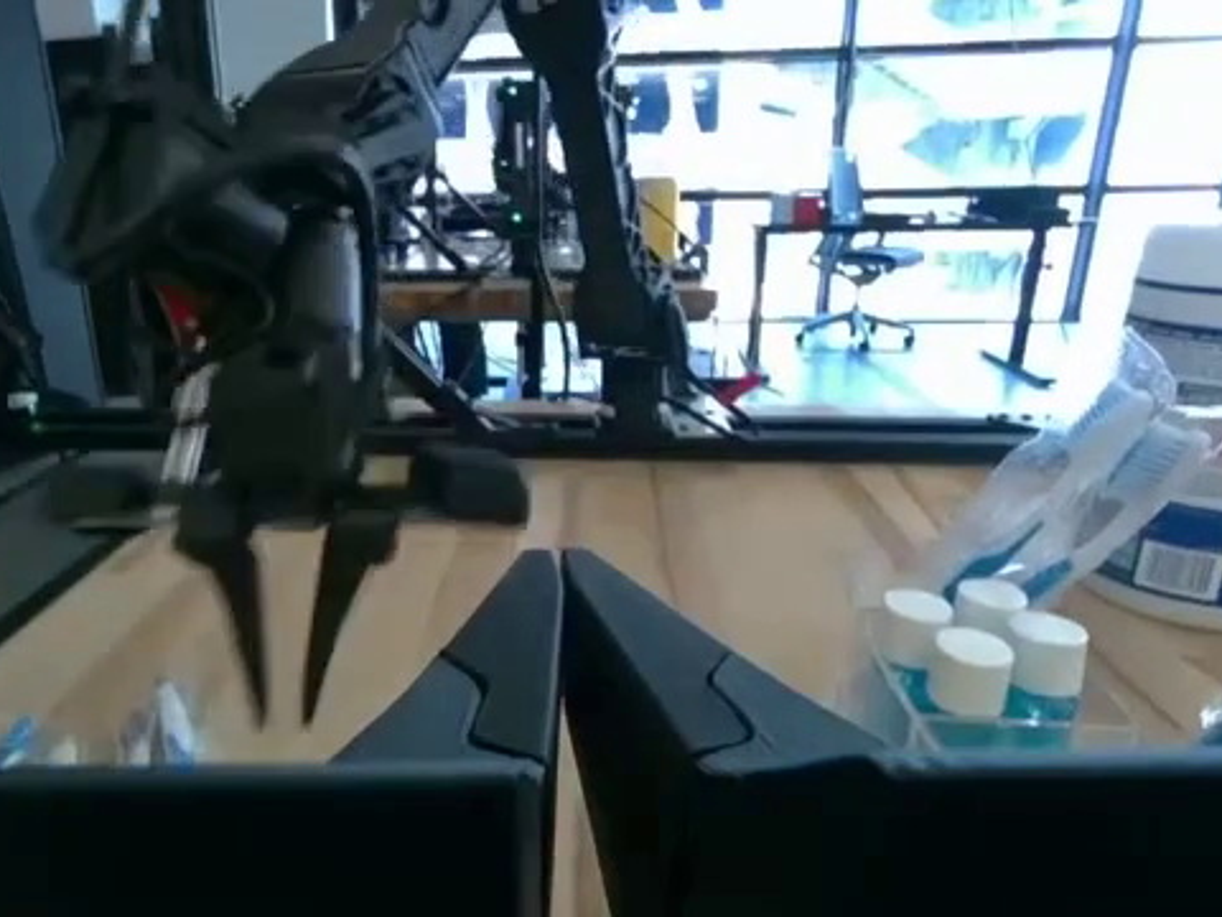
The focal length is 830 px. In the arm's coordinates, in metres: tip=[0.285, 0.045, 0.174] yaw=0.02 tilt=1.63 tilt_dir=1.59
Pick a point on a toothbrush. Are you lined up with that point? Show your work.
Toothbrush: at (1167, 457)
Going straight down, the gripper lands: below the image
Offset right in the image ≈ 0.193 m
Offset up in the image ≈ 0.140 m
Image right, in the arm's axes = (cos(yaw), sin(yaw)) = (cos(0.02), sin(0.02)) = (1.000, 0.020)
Image up, in the arm's axes = (-sin(yaw), cos(yaw)) = (-0.020, 1.000)
Move = offset right * image right + offset up * image up = 0.193 * (1.000, 0.020) + 0.140 * (-0.020, 1.000) = (0.190, 0.144) m
Target = tip + move = (0.285, 0.045) + (0.190, 0.144) = (0.475, 0.189) m
Distance to move = sqrt(0.190^2 + 0.144^2) = 0.238 m
Lined up (within 0.02 m)? 0.238 >= 0.02, so no
